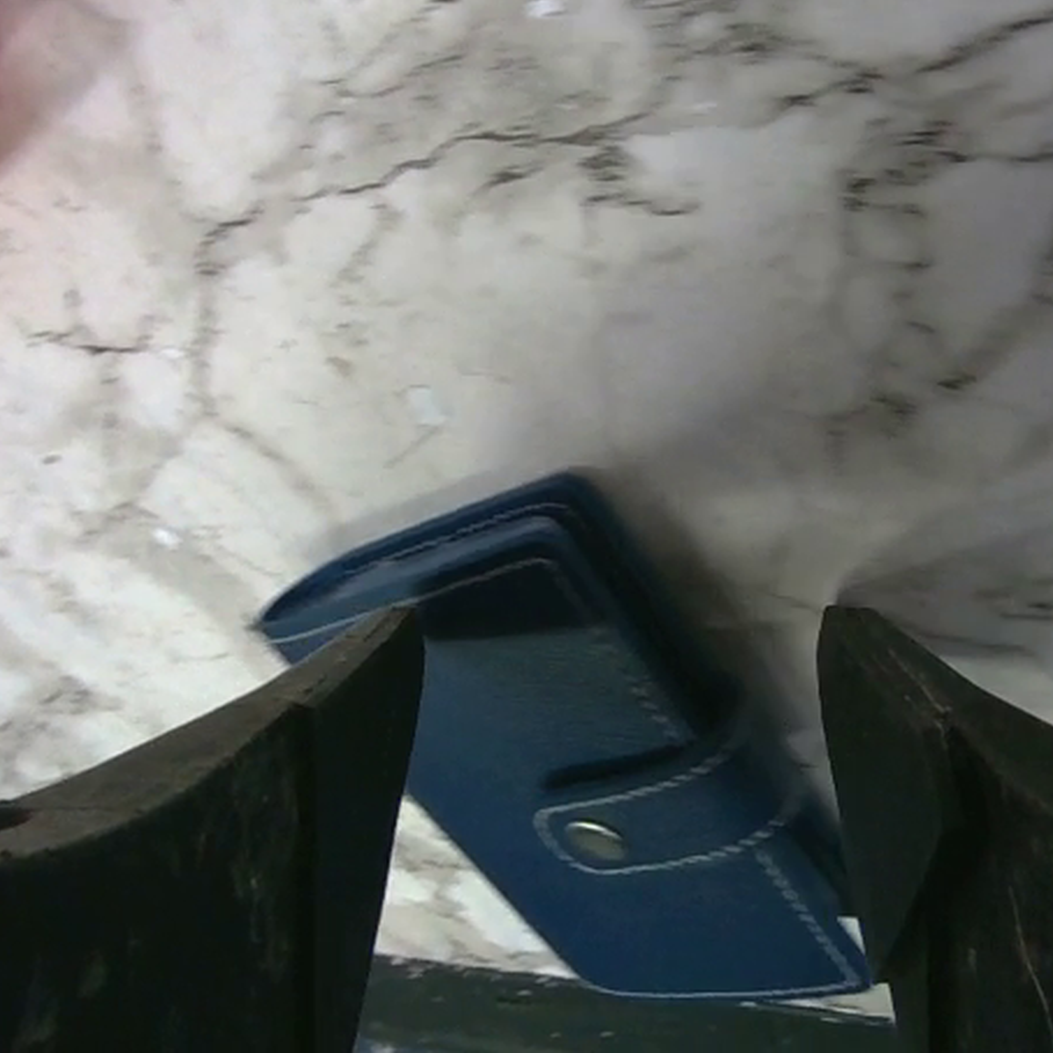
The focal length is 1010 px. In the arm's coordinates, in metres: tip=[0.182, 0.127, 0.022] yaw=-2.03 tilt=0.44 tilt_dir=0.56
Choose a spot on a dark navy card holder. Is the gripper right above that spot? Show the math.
Dark navy card holder: at (606, 752)
Where the gripper would land: (622, 627)
Offset right in the image ≈ -0.002 m
Offset up in the image ≈ -0.025 m
Image right, in the arm's axes = (cos(yaw), sin(yaw)) = (cos(-2.03), sin(-2.03)) = (-0.443, -0.896)
Image up, in the arm's axes = (-sin(yaw), cos(yaw)) = (0.896, -0.443)
Move = offset right * image right + offset up * image up = -0.002 * (-0.443, -0.896) + (-0.025) * (0.896, -0.443) = (-0.022, 0.013) m
New position = tip + move = (0.182, 0.127) + (-0.022, 0.013) = (0.160, 0.140) m
Length of the move = sqrt((-0.022)^2 + 0.013^2) = 0.026 m
Lined up (within 0.02 m)? 0.026 >= 0.02, so no
